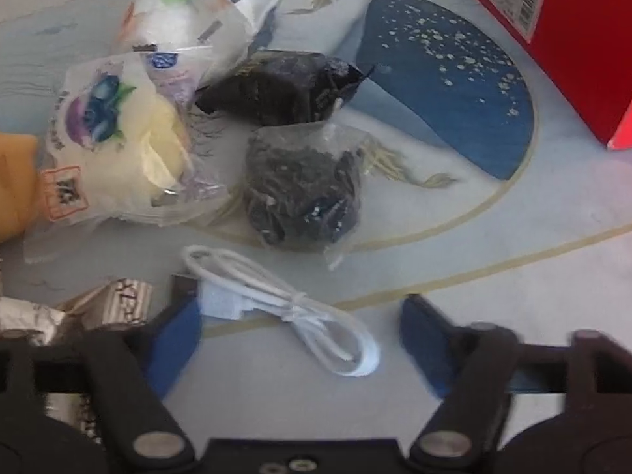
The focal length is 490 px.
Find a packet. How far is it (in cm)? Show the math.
Position in the image: (276, 88)
Edge pixels: (211, 85), (355, 92)
Size in pixels = sqrt((355 - 211)^2 + (92 - 85)^2) = 144 px
Real size: about 6.7 cm
Distance from the camera = focal length * real size / size in pixels = 490 * 6.7 / 144 = 22.8 cm
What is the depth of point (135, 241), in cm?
18.9
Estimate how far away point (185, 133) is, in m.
0.187
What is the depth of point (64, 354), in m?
0.081
